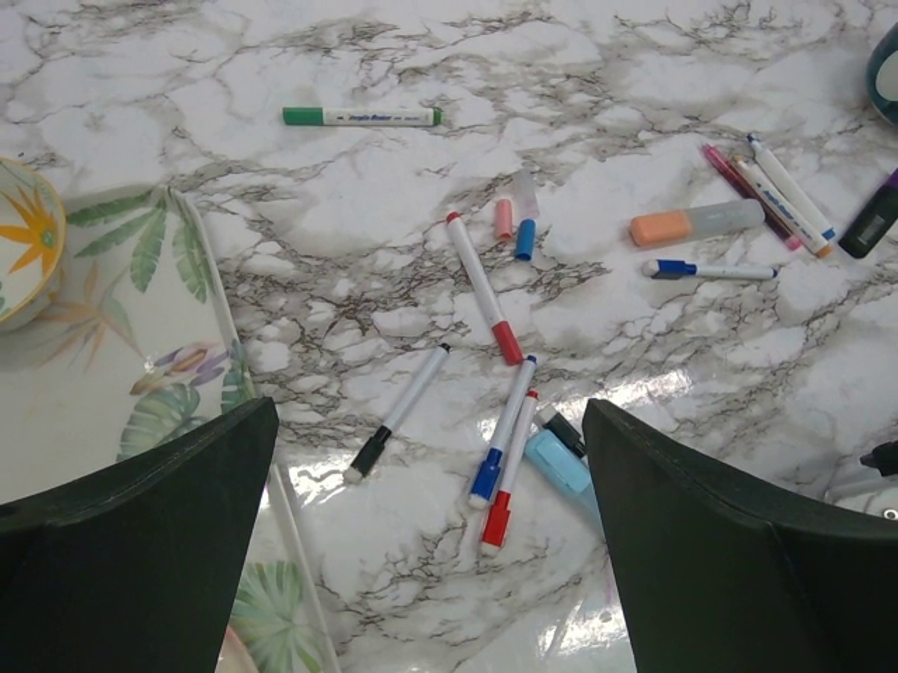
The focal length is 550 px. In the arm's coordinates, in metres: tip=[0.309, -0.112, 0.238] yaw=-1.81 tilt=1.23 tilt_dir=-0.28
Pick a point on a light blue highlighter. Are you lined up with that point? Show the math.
Light blue highlighter: at (559, 460)
Where the gripper would land, going straight down: (400, 489)
Offset right in the image ≈ 0.102 m
Offset up in the image ≈ 0.018 m
Image right, in the arm's axes = (cos(yaw), sin(yaw)) = (cos(-1.81), sin(-1.81)) = (-0.237, -0.972)
Image up, in the arm's axes = (-sin(yaw), cos(yaw)) = (0.972, -0.237)
Move = offset right × image right + offset up × image up = 0.102 × (-0.237, -0.972) + 0.018 × (0.972, -0.237) = (-0.007, -0.103) m
Goal = tip + move = (0.309, -0.112) + (-0.007, -0.103) = (0.302, -0.215) m
Distance to move = √((-0.007)² + (-0.103)²) = 0.103 m
Lined up (within 0.02 m)? 0.103 ≥ 0.02, so no
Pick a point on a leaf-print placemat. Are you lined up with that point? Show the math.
Leaf-print placemat: at (141, 323)
Where the gripper would land, going straight down: (400, 489)
Offset right in the image ≈ -0.174 m
Offset up in the image ≈ 0.103 m
Image right, in the arm's axes = (cos(yaw), sin(yaw)) = (cos(-1.81), sin(-1.81)) = (-0.237, -0.972)
Image up, in the arm's axes = (-sin(yaw), cos(yaw)) = (0.972, -0.237)
Move = offset right × image right + offset up × image up = -0.174 × (-0.237, -0.972) + 0.103 × (0.972, -0.237) = (0.141, 0.145) m
Goal = tip + move = (0.309, -0.112) + (0.141, 0.145) = (0.450, 0.033) m
Distance to move = √(0.141² + 0.145²) = 0.202 m
Lined up (within 0.02 m)? 0.202 ≥ 0.02, so no
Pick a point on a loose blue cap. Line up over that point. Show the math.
Loose blue cap: at (524, 240)
Where the gripper would land, going straight down: (400, 489)
Offset right in the image ≈ 0.087 m
Offset up in the image ≈ 0.181 m
Image right, in the arm's axes = (cos(yaw), sin(yaw)) = (cos(-1.81), sin(-1.81)) = (-0.237, -0.972)
Image up, in the arm's axes = (-sin(yaw), cos(yaw)) = (0.972, -0.237)
Move = offset right × image right + offset up × image up = 0.087 × (-0.237, -0.972) + 0.181 × (0.972, -0.237) = (0.155, -0.127) m
Goal = tip + move = (0.309, -0.112) + (0.155, -0.127) = (0.464, -0.239) m
Distance to move = √(0.155² + (-0.127)²) = 0.200 m
Lined up to begin with (within 0.02 m)? 0.200 ≥ 0.02, so no
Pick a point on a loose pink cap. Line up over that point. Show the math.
Loose pink cap: at (505, 218)
Where the gripper would land, going straight down: (400, 489)
Offset right in the image ≈ 0.074 m
Offset up in the image ≈ 0.199 m
Image right, in the arm's axes = (cos(yaw), sin(yaw)) = (cos(-1.81), sin(-1.81)) = (-0.237, -0.972)
Image up, in the arm's axes = (-sin(yaw), cos(yaw)) = (0.972, -0.237)
Move = offset right × image right + offset up × image up = 0.074 × (-0.237, -0.972) + 0.199 × (0.972, -0.237) = (0.176, -0.119) m
Goal = tip + move = (0.309, -0.112) + (0.176, -0.119) = (0.485, -0.231) m
Distance to move = √(0.176² + (-0.119)²) = 0.212 m
Lined up to begin with (within 0.02 m)? 0.212 ≥ 0.02, so no
